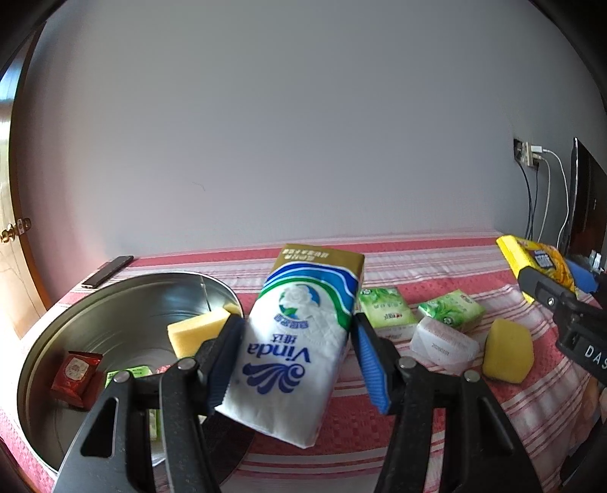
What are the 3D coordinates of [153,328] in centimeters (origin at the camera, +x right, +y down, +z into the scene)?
(-18.5, 8.9, 24.9)

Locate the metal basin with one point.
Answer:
[56, 330]

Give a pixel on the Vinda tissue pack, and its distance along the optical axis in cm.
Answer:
(299,341), 9.9 cm

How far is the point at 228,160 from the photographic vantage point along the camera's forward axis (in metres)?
0.45

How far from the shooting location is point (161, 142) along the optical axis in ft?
1.36

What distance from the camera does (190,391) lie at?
2.53 inches

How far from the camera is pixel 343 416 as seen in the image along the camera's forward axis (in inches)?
5.89

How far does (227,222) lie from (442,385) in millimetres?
501

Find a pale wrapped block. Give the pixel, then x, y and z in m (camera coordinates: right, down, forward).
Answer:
(444, 341), at (0.128, 0.071, 0.163)

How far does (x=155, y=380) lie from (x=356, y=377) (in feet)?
0.56

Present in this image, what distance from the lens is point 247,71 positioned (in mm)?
361

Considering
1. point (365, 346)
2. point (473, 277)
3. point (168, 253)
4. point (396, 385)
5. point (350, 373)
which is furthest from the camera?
point (168, 253)

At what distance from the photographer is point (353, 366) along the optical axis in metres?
0.20

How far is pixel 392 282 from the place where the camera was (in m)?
0.33

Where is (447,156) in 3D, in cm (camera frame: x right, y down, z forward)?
(36.6, -25.2, 44.2)

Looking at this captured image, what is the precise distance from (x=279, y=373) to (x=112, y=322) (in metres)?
0.28

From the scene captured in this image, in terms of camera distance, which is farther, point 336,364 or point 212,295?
point 212,295

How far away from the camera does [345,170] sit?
46.1 cm

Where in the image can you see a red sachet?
(77, 372)

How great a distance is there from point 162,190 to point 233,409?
52.5 cm

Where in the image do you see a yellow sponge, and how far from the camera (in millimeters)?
(197, 330), 187 millimeters
